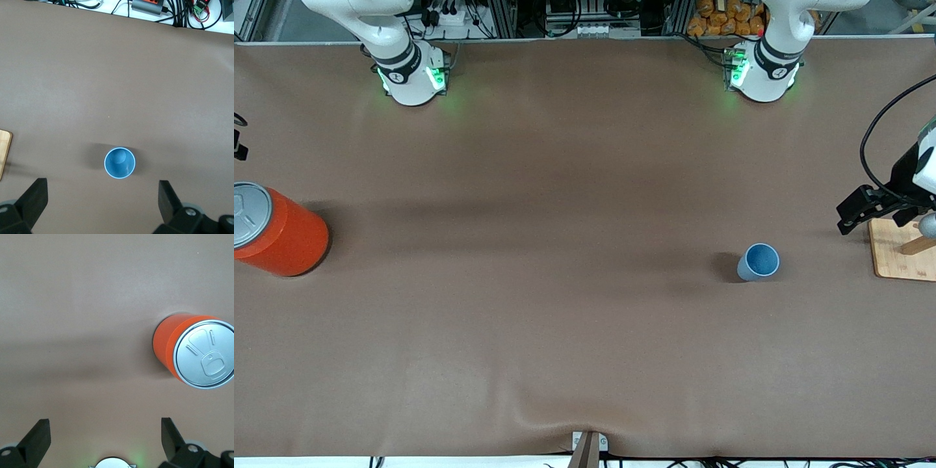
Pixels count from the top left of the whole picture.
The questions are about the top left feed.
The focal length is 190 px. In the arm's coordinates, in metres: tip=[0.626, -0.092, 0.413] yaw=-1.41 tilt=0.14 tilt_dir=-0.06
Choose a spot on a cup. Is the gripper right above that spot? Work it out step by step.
Cup: pixel (120, 163)
Going straight down, the gripper lands at: (108, 146)
Error right in the image ~ 0.037 m
Error up in the image ~ -0.053 m
Image right, in the arm's axes = (cos(yaw), sin(yaw)) = (cos(-1.41), sin(-1.41)) = (0.160, -0.987)
Image up, in the arm's axes = (-sin(yaw), cos(yaw)) = (0.987, 0.160)
Move = error right * image right + error up * image up = 0.037 * (0.160, -0.987) + (-0.053) * (0.987, 0.160) = (-0.046, -0.045) m
New position = tip + move = (0.626, -0.092) + (-0.046, -0.045) = (0.580, -0.137) m
Length of the move = sqrt((-0.046)**2 + (-0.045)**2) = 0.064 m
Lined up (within 0.02 m)? 0.064 >= 0.02, so no
